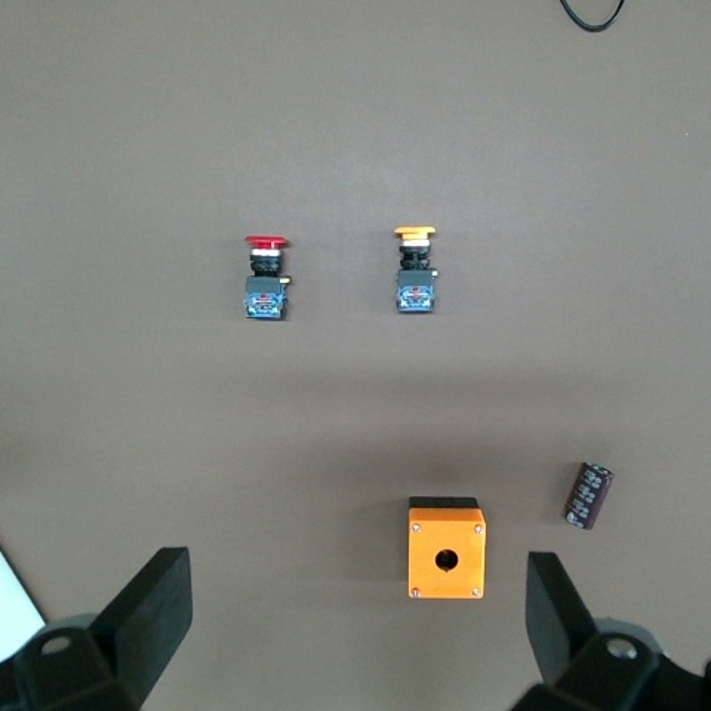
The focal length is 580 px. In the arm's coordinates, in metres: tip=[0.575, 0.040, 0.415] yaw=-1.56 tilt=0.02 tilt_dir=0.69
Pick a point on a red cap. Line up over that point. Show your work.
Red cap: at (258, 240)
Where the gripper would land: (392, 375)
Gap right in the image ≈ -0.122 m
Gap up in the image ≈ 0.131 m
Image right, in the arm's axes = (cos(yaw), sin(yaw)) = (cos(-1.56), sin(-1.56)) = (0.011, -1.000)
Image up, in the arm's axes = (-sin(yaw), cos(yaw)) = (1.000, 0.011)
Move = gap right × image right + gap up × image up = -0.122 × (0.011, -1.000) + 0.131 × (1.000, 0.011) = (0.130, 0.123) m
New position = tip + move = (0.575, 0.040) + (0.130, 0.123) = (0.705, 0.163) m
Length of the move = √(0.130² + 0.123²) = 0.179 m
Lined up before moving (within 0.02 m)? 0.179 ≥ 0.02, so no
